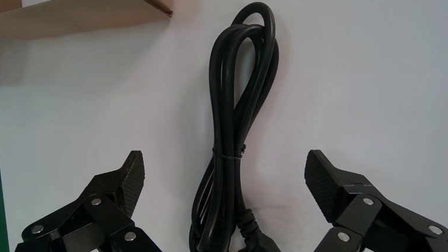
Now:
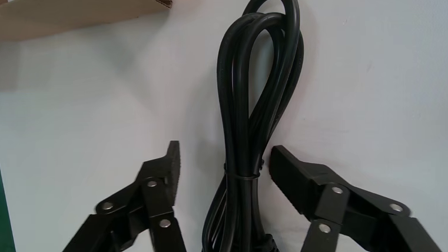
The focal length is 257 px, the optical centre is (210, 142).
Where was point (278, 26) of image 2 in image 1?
[259, 35]
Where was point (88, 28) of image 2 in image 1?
[96, 31]
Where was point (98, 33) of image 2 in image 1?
[105, 35]
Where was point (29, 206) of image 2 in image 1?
[26, 195]
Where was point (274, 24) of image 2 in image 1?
[255, 33]
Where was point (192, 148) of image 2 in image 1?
[185, 137]
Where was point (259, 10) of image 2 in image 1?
[245, 21]
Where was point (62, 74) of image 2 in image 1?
[68, 70]
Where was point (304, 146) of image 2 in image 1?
[279, 134]
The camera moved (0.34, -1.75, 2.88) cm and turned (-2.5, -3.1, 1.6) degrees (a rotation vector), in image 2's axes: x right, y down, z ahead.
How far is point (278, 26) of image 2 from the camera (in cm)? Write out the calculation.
Match in image 1: (259, 35)
Lens distortion: small
With the camera's turn undone = (259, 35) rotated by (2.5, 3.1, -1.6) degrees = (271, 19)
Shift in x = 271 - 278 = -7 px, too small to triangulate
Depth ~ 12.7 cm
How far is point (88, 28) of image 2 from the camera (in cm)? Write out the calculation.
Match in image 1: (96, 31)
Lens distortion: small
With the camera's turn undone = (96, 31) rotated by (2.5, 3.1, -1.6) degrees = (107, 23)
Shift in x = 107 - 88 = 19 px
Pixels from centre = 107 - 210 = -103 px
Depth = (focal length * move right - pixels from centre * move ahead) / shift = (257 * 0.34 - (-103) * 2.88) / 19 = (87.38 - (-296.64)) / 19 = 384.02 / 19 = 20.2 cm
